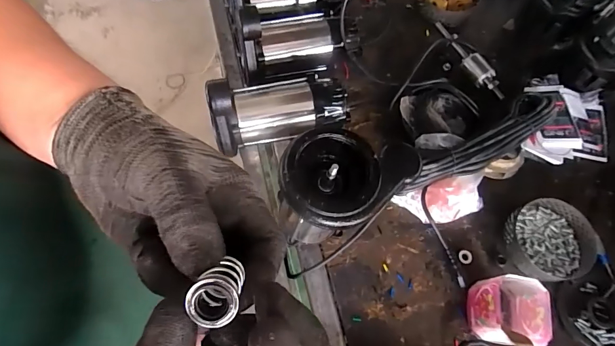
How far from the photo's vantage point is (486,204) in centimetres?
68.0

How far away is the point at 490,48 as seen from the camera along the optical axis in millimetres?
880

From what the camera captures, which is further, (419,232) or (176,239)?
(419,232)

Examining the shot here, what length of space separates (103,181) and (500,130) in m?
0.617

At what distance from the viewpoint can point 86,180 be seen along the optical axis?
8.40 inches

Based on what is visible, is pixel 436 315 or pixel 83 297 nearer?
pixel 83 297

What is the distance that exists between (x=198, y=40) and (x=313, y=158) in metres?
1.637

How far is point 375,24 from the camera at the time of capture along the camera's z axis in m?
0.822

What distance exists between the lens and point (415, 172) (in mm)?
443

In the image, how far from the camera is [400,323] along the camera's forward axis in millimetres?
588

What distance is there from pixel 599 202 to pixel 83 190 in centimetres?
82.0

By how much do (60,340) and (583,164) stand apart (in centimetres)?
84.9

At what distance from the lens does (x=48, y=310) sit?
0.771 feet

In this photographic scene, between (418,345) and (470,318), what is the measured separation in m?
0.090

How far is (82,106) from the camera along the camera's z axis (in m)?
0.228

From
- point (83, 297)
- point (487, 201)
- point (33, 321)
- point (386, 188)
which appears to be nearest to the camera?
point (33, 321)

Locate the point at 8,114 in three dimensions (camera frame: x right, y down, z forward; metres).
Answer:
(-0.193, -0.038, 0.241)

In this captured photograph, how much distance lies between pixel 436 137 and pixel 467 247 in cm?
19.8

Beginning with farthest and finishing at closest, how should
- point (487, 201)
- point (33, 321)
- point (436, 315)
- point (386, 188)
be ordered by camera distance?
point (487, 201) > point (436, 315) > point (386, 188) > point (33, 321)

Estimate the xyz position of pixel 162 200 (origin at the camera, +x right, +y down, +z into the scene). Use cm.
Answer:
(-7.0, 1.3, 18.1)

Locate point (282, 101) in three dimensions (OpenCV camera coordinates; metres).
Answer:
(-0.043, -0.124, 0.648)

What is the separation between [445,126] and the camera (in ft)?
2.185

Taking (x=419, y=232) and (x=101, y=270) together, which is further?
(x=419, y=232)
